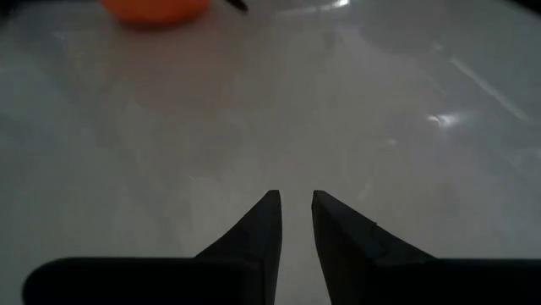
what is distance of the spot at pixel column 207, row 63 to the camera
Answer in a sentence.
Answer: Measured from the camera, the spot at pixel column 207, row 63 is 11.7 inches away.
How far is the spot at pixel column 523, row 169 from where the picture was taken? Answer in a sentence.
Answer: The camera is separated from the spot at pixel column 523, row 169 by 8.0 inches.
Report the depth value at the spot at pixel column 331, row 120. Answer in a sentence.
Answer: From the lens, the spot at pixel column 331, row 120 is about 9.4 inches away.
Say the depth of the spot at pixel column 336, row 130. Answer in a sentence.
Answer: The camera sees the spot at pixel column 336, row 130 at a depth of 9.1 inches.
In this picture, how far from the camera is the spot at pixel column 407, row 152? Answer in a sentence.
Answer: From where the picture was taken, the spot at pixel column 407, row 152 is about 8.4 inches away.
